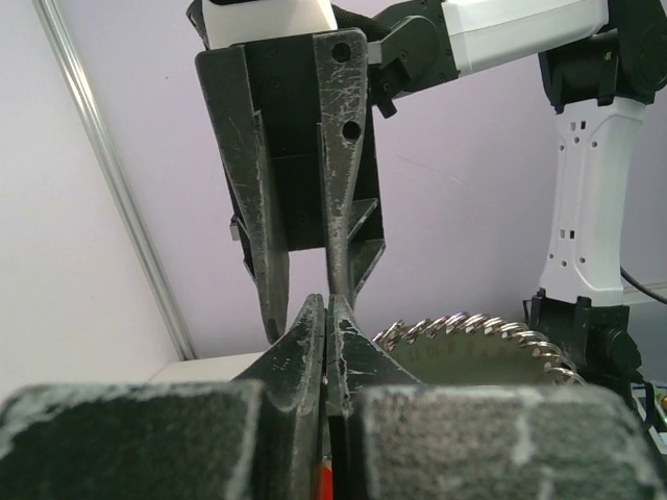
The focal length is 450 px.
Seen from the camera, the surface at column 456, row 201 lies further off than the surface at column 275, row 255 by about 58.9 centimetres.
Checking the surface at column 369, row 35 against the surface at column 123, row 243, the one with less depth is the surface at column 369, row 35.
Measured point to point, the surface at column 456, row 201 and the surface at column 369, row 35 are 52.0 centimetres apart.
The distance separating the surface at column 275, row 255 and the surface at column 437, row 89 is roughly 63.2 centimetres.
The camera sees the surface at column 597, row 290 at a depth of 41.8 centimetres.
